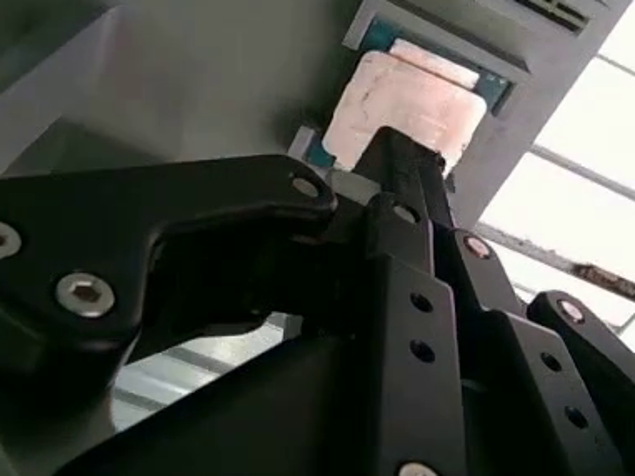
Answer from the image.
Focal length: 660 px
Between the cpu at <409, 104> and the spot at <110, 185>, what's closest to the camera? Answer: The spot at <110, 185>, I think.
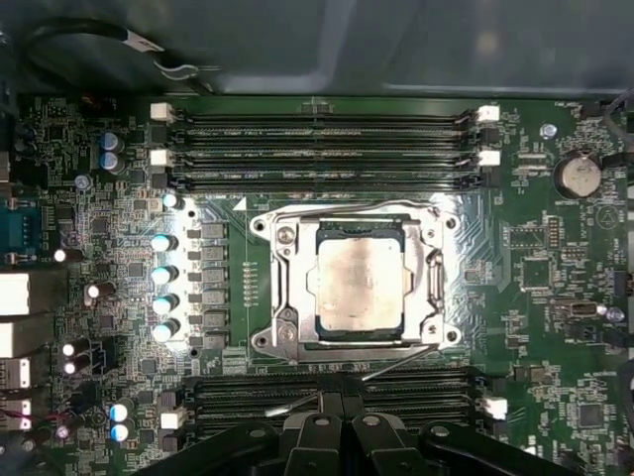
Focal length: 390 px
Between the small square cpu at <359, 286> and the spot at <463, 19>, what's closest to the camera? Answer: The spot at <463, 19>, I think.
